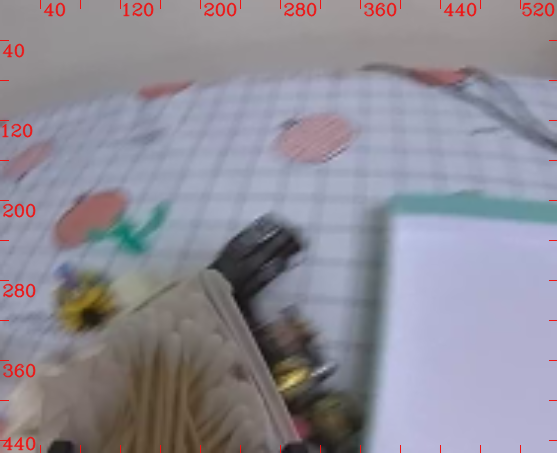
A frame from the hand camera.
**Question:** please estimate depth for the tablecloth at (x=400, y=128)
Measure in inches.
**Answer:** 15.3

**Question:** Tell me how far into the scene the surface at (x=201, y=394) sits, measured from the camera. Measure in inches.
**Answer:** 4.6

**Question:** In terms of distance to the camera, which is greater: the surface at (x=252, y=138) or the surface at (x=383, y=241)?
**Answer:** surface at (x=252, y=138)

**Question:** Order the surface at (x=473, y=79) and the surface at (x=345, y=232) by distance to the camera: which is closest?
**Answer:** surface at (x=345, y=232)

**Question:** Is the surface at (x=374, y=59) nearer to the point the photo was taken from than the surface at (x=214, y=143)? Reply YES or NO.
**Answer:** NO

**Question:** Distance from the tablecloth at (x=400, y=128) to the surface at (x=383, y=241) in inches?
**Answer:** 5.1

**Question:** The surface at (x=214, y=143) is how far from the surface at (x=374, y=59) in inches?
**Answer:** 8.3

